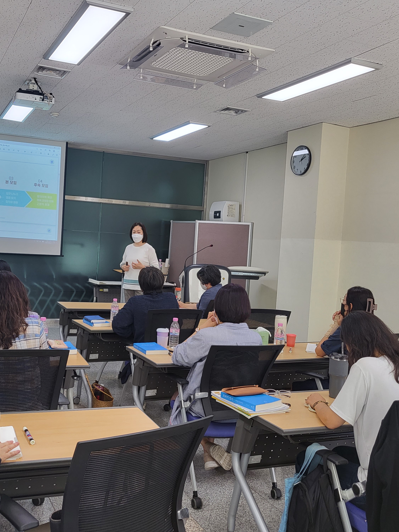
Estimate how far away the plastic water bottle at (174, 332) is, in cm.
367.8
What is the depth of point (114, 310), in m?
4.620
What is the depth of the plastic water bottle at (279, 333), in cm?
371.3
